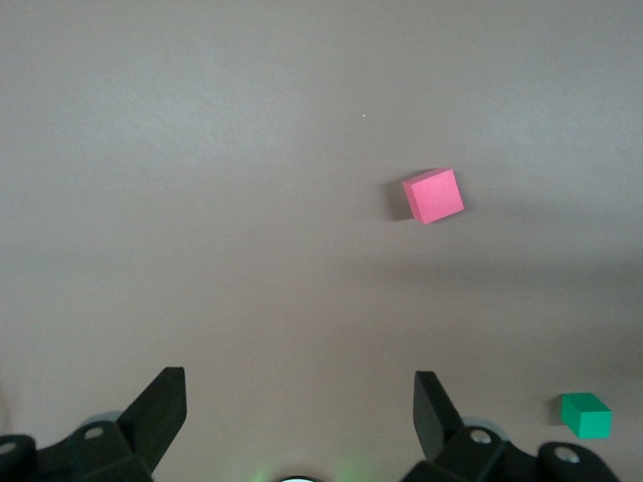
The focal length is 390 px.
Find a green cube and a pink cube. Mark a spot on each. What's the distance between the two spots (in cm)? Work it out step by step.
Green cube: pixel (586, 414), depth ≈ 61.5 cm
Pink cube: pixel (432, 191), depth ≈ 53.0 cm
Gap across the image ≈ 43.7 cm
Depth gap = 61.5 - 53.0 = 8.5 cm
Straight-line distance = sqrt(gap across the image^2 + depth gap^2) = sqrt(43.7^2 + 8.5^2) = 44.5 cm
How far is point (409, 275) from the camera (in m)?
0.619
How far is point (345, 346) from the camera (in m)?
0.647
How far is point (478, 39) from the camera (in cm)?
54.2
